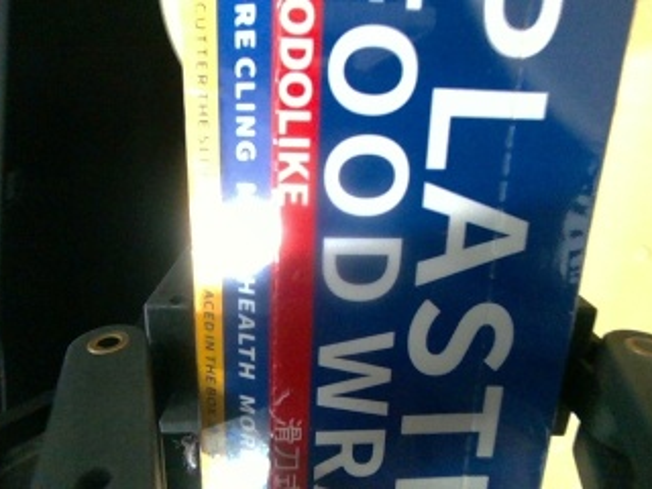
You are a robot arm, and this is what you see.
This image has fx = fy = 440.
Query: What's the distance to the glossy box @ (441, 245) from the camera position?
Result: Looks like 6.8 cm.
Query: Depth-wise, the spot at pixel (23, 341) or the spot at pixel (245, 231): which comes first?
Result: The spot at pixel (245, 231) sits closer.
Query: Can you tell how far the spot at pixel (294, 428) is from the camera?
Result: I'd estimate 7.6 cm.
